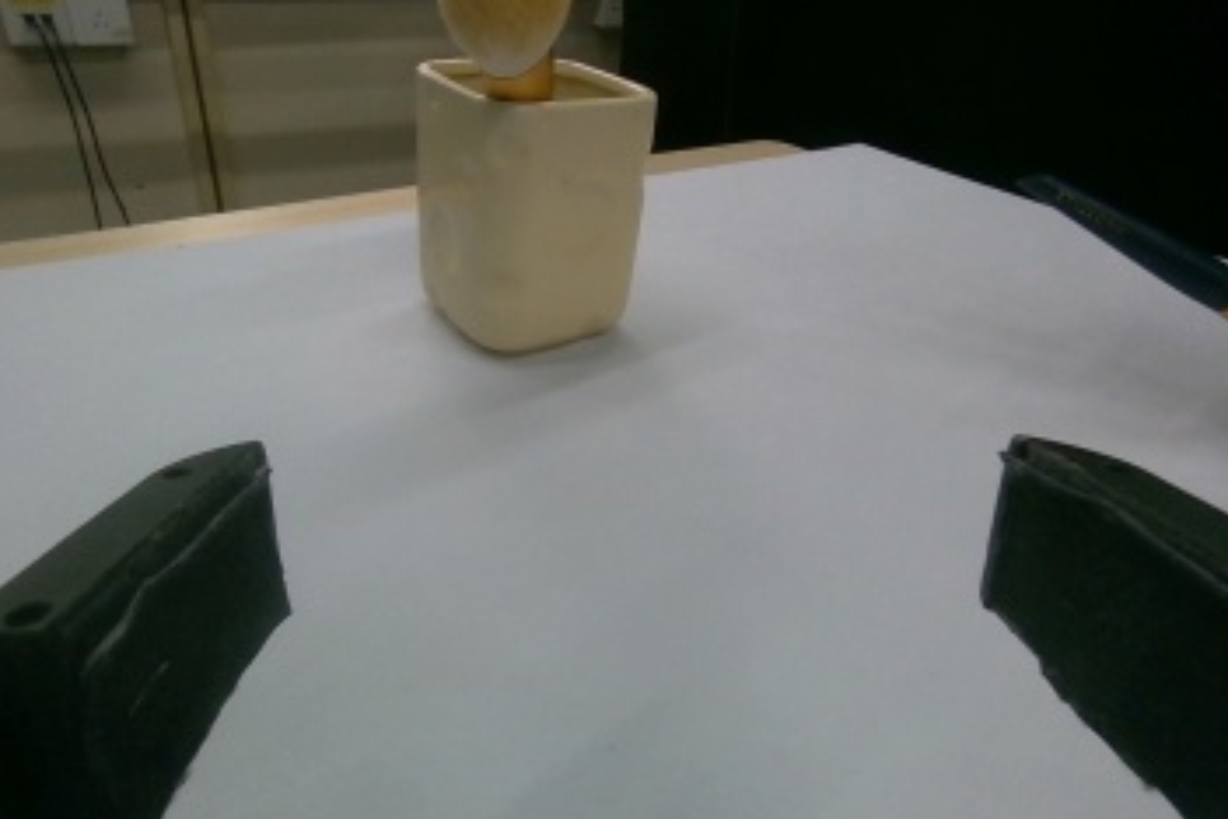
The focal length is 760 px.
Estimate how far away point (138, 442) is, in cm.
27.0
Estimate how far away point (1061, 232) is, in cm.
54.3
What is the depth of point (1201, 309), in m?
0.447
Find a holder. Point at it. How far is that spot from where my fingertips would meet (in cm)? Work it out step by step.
Where the fingertips would meet: pixel (622, 470), depth: about 11.4 cm
Holder: pixel (533, 201), depth: about 29.3 cm
Forward = object depth - fingertip depth = 29.3 - 11.4 = 17.9 cm
Right of the fingertips: about -1.9 cm
Down from the fingertips: about -9.2 cm
Straight-line distance = sqrt(forward^2 + right^2 + down^2) = sqrt(17.9^2 + (-1.9)^2 + (-9.2)^2) = 20.2 cm
